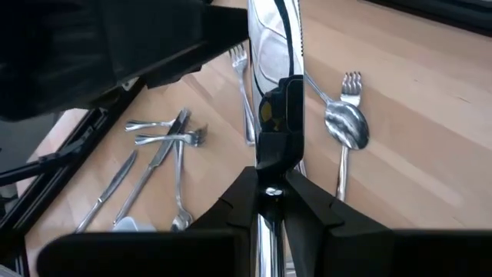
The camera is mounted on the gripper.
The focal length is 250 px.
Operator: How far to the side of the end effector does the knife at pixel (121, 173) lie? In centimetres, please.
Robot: left 22.7
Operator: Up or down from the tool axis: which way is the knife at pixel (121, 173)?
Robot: down
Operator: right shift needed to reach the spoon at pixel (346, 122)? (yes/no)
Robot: Yes.
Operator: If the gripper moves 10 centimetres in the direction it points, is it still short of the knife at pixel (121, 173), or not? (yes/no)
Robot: Yes.
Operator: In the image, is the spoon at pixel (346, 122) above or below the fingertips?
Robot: Above.
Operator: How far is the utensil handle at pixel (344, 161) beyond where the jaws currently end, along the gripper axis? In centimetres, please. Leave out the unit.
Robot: 15.6
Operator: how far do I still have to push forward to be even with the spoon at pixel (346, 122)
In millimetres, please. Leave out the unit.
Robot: 177
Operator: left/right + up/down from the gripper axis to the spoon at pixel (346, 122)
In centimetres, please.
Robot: right 10.5, then down 2.7
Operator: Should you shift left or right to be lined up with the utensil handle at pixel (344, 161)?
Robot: right
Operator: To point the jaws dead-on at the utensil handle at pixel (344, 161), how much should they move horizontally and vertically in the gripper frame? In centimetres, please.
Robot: right 10.0, then down 6.5
